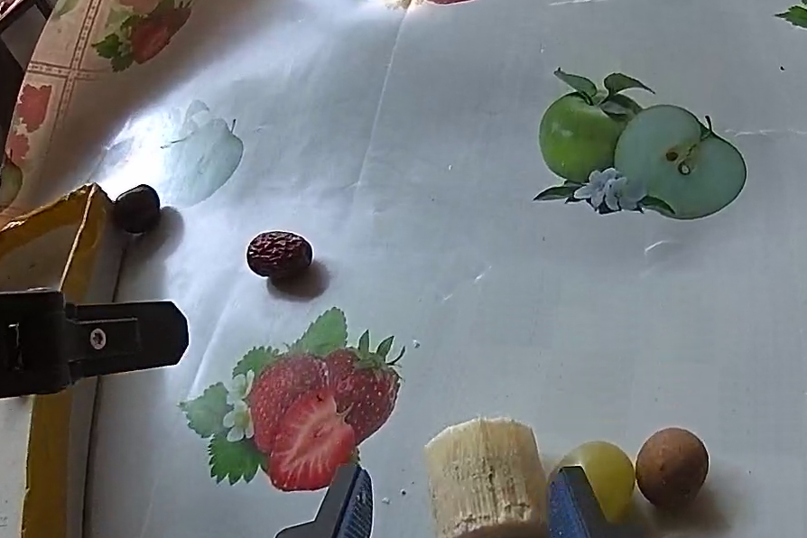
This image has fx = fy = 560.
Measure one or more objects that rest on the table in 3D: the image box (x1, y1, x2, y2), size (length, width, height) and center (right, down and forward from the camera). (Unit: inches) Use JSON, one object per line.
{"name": "brown round nut", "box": [635, 428, 709, 510], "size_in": [0.8, 0.8, 0.8], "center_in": [2.9, 2.2, 5.3]}

